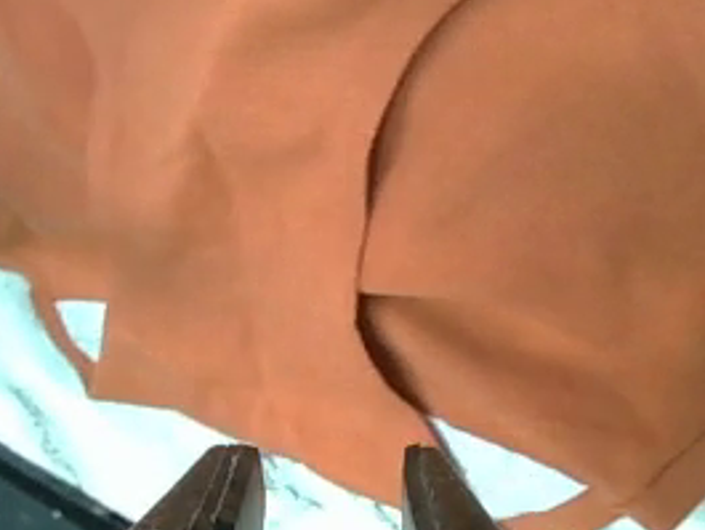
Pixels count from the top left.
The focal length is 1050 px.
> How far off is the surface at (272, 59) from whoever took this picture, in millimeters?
211 millimeters
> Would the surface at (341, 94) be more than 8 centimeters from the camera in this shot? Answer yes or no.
yes
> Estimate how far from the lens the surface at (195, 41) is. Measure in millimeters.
224 millimeters
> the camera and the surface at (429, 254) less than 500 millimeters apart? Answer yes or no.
yes
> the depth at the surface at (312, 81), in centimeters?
20.6 centimeters
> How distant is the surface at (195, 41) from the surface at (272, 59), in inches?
0.9 inches
